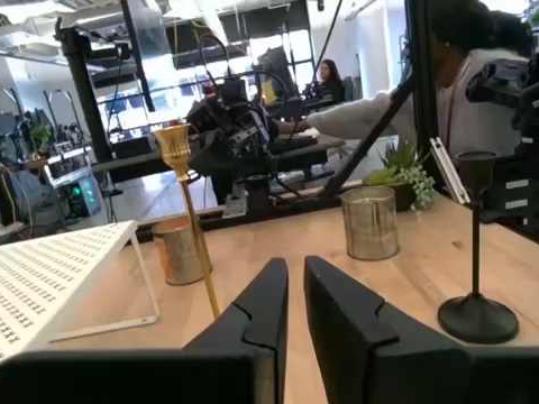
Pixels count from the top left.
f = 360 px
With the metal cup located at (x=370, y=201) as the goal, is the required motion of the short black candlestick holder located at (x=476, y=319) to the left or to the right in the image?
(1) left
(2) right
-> 1
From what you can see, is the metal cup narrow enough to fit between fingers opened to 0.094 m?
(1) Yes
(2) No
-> 1
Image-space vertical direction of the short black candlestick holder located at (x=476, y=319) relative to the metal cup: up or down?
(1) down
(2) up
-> 1
